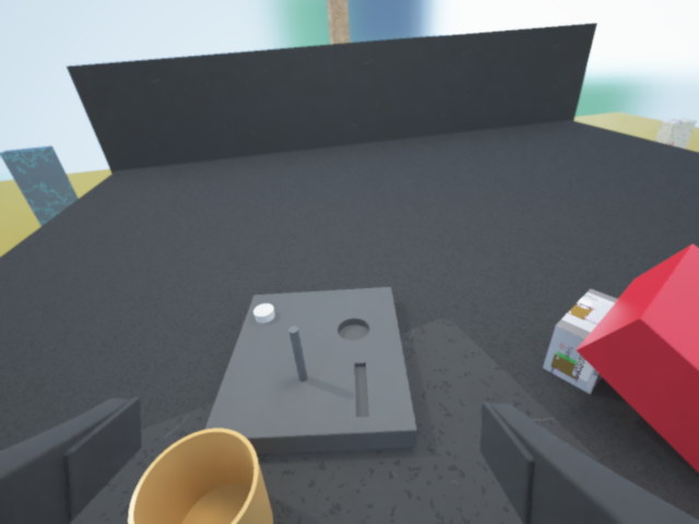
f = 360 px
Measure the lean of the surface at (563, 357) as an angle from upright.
0 degrees
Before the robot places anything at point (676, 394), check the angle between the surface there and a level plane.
90 degrees
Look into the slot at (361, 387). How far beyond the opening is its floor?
4 mm
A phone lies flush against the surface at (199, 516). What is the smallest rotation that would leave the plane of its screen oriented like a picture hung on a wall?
90 degrees
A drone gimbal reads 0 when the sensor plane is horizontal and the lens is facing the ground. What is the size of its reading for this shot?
58 degrees
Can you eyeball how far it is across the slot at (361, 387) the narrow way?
9 mm
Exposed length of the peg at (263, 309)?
8 mm
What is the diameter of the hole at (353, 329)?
27 mm
